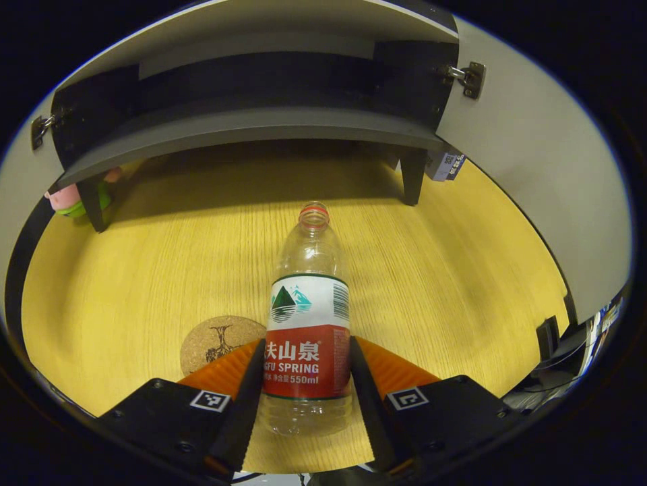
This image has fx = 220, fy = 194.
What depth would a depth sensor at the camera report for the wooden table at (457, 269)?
Around 23.2 cm.
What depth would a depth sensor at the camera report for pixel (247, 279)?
Around 18.5 cm.
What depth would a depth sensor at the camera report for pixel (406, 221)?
Around 27.0 cm.
